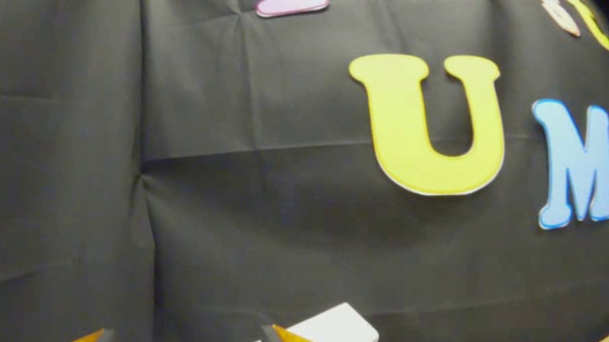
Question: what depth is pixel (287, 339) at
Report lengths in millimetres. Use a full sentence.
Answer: Looking through the camera, pixel (287, 339) is about 136 millimetres away.

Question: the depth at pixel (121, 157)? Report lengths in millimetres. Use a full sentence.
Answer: Seen from the camera, pixel (121, 157) lies at a depth of 647 millimetres.

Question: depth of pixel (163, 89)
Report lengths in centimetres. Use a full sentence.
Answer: From where the picture was taken, pixel (163, 89) is about 73.9 centimetres away.

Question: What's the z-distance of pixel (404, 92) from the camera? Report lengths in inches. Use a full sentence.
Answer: The depth of pixel (404, 92) is 24.7 inches.

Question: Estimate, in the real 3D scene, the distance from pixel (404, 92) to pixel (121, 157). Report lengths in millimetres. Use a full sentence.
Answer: Pixel (404, 92) and pixel (121, 157) are 659 millimetres apart.

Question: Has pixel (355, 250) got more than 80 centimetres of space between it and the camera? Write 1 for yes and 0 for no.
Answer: 0

